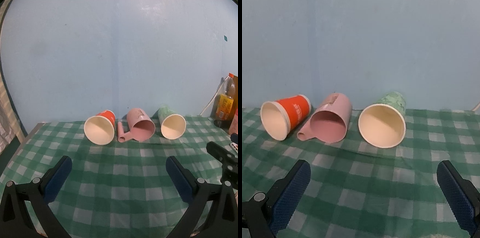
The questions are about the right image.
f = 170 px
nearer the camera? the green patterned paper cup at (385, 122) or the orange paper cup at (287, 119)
the orange paper cup
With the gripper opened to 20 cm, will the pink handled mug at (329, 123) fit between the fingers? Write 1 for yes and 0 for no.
1
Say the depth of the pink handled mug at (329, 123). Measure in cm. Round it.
approx. 35 cm
